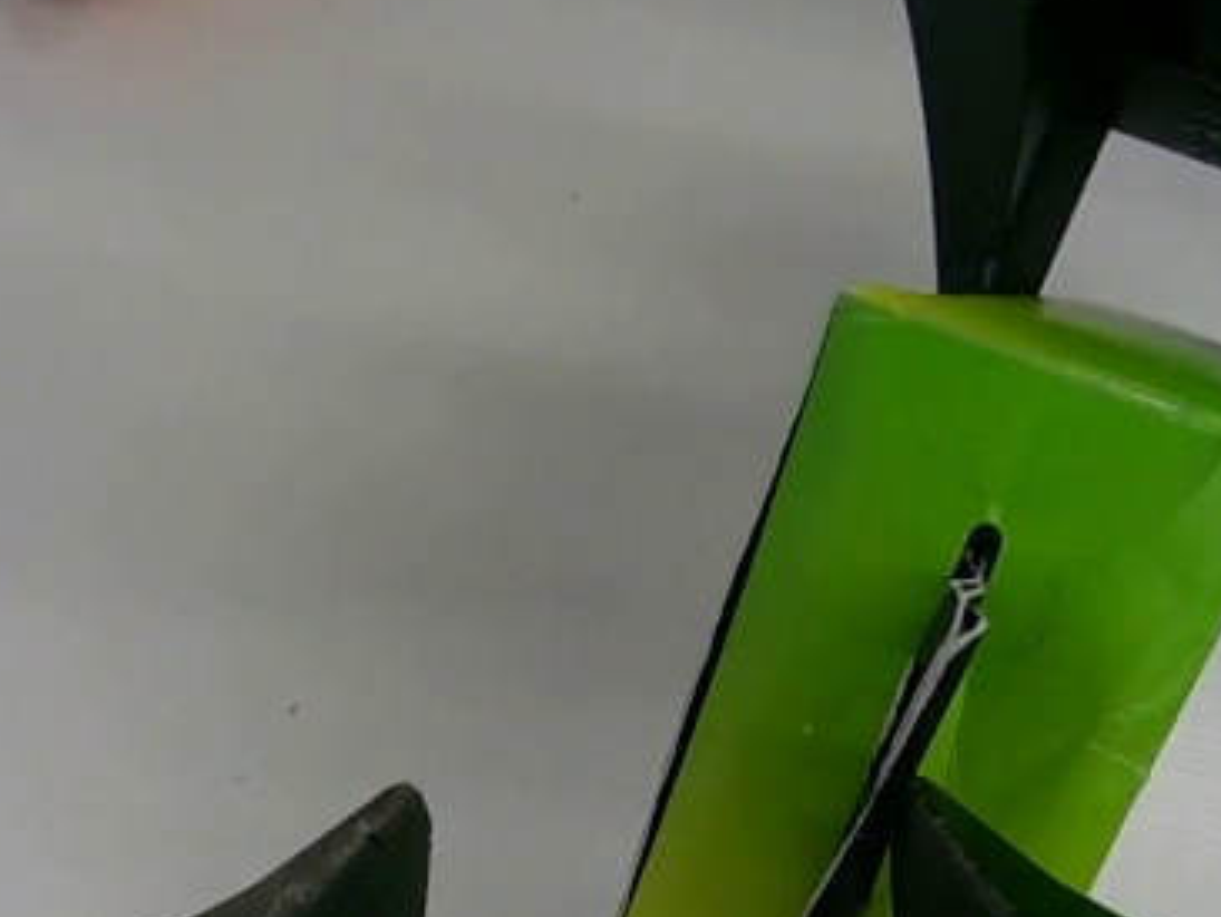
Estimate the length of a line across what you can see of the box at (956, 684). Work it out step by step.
True span: about 5.2 cm
Endpoints: (740, 576), (1147, 780)
Span in pixels = sqrt((1147 - 740)^2 + (780 - 576)^2) = 455 px
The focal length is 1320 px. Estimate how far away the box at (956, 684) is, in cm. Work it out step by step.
Distance from the camera = focal length * true span / span in pixels = 1320 * 5.2 / 455 = 15.1 cm
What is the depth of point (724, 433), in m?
0.47
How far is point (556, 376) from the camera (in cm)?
47.3
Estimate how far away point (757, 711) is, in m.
0.16
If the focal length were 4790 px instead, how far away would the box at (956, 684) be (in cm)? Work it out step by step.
Distance from the camera = focal length * true span / span in pixels = 4790 * 5.2 / 455 = 54.7 cm
